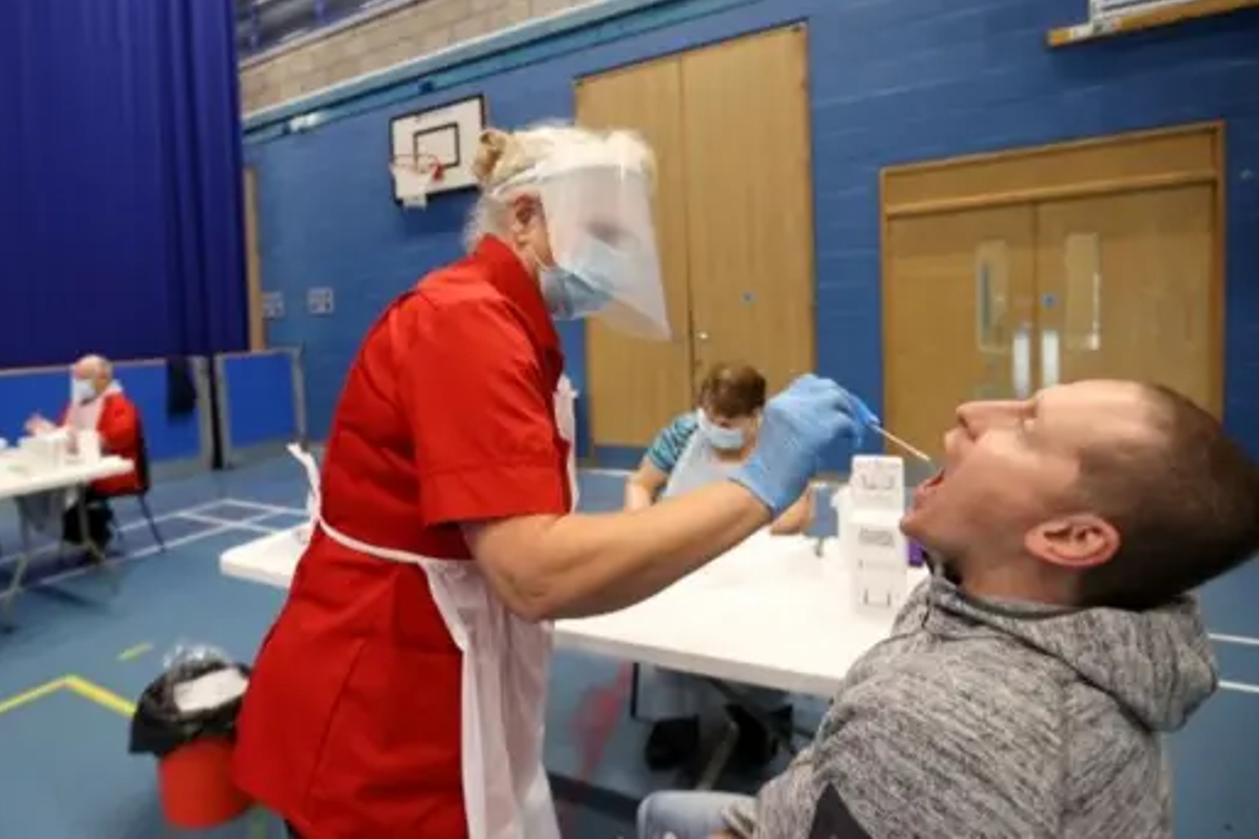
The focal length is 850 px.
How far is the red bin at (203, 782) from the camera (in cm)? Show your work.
Endpoints: (187, 742), (211, 827)
Physical size ≈ 17.2 cm
Size in the image = √((211 - 187)² + (827 - 742)²) = 88 px
Depth = focal length × physical size / size in the image = 850 × 17.2 / 88 = 166.1 cm
